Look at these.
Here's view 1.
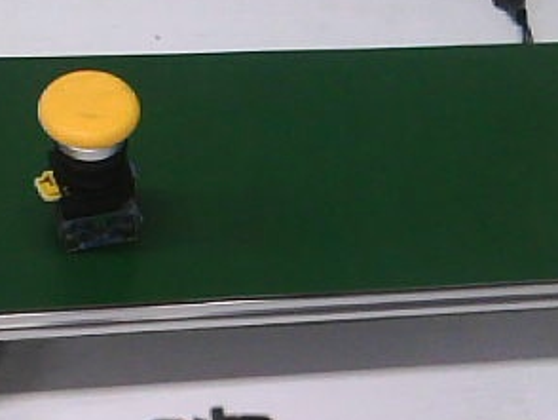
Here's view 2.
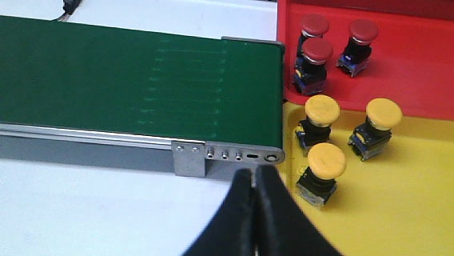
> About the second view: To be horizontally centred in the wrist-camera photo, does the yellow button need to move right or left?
Left.
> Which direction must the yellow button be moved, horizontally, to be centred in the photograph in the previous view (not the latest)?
Right.
